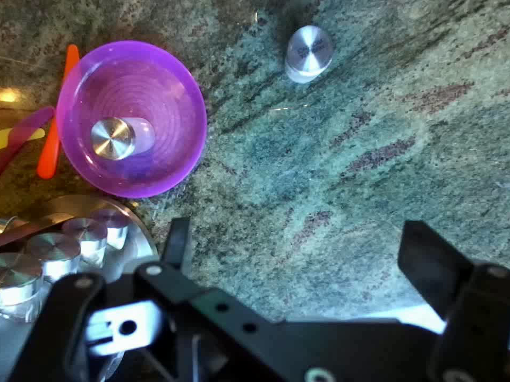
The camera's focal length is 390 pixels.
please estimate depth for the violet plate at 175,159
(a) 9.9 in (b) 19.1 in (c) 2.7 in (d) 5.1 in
b

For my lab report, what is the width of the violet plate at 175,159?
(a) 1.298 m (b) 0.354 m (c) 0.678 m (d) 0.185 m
d

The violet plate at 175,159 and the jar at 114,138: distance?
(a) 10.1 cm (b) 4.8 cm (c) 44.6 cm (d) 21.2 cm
a

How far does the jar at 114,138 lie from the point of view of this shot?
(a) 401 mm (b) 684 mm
a

